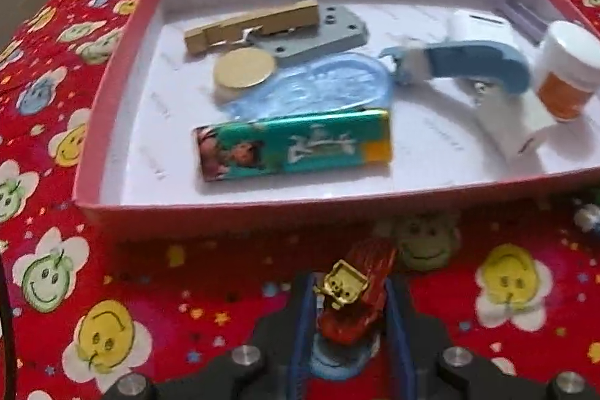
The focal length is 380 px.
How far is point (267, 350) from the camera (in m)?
0.080
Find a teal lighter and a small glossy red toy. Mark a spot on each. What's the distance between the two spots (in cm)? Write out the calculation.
Teal lighter: pixel (328, 141), depth ≈ 14.5 cm
Small glossy red toy: pixel (372, 256), depth ≈ 12.7 cm
Gap in the image plane ≈ 4.5 cm
Depth gap = 14.5 − 12.7 = 1.8 cm
Straight-line distance = √(gap in the image plane² + depth gap²) = √(4.5² + 1.8²) = 4.8 cm
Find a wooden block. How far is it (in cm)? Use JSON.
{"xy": [304, 13], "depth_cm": 18.5}
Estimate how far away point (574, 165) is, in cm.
16.9
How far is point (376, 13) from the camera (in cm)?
22.2
